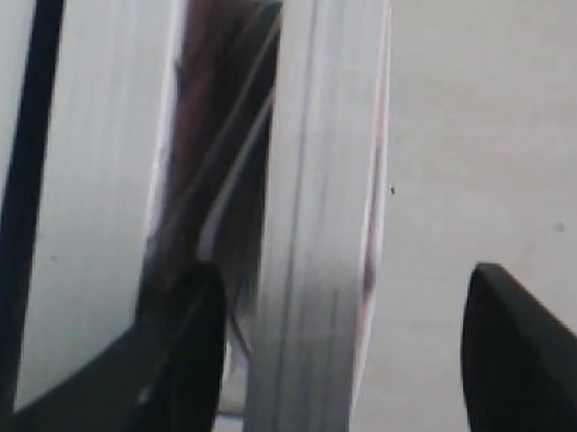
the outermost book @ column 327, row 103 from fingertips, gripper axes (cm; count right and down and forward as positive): (+0, -4, +0)
